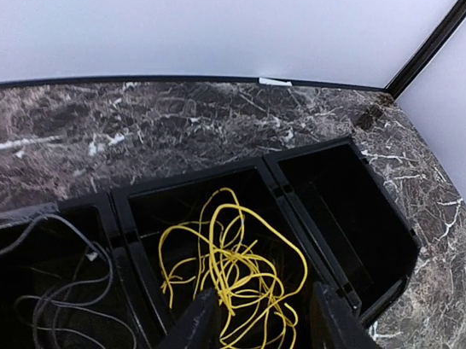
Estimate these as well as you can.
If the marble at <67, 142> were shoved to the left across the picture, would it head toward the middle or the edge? the edge
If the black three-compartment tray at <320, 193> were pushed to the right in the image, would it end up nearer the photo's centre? no
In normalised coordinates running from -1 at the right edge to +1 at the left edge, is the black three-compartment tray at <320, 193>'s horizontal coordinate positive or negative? negative
